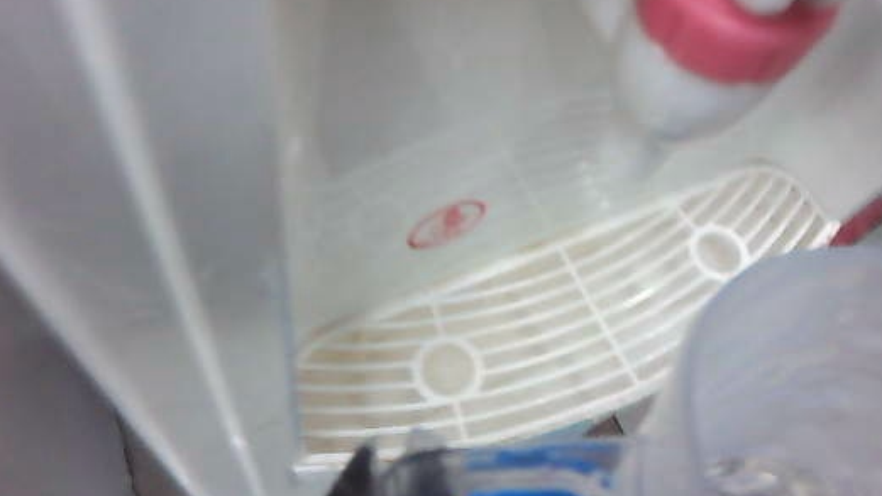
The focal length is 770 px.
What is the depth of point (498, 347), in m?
0.271
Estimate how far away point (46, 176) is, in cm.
8.2
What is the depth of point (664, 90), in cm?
11.2
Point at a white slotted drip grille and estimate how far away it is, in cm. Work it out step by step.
Pixel: (561, 334)
Edges: (535, 248), (599, 415)
Apparent size = sqrt((599 - 535)^2 + (415 - 248)^2) = 179 px
Real size: about 6.3 cm
Distance = focal length * real size / apparent size = 770 * 6.3 / 179 = 27.1 cm
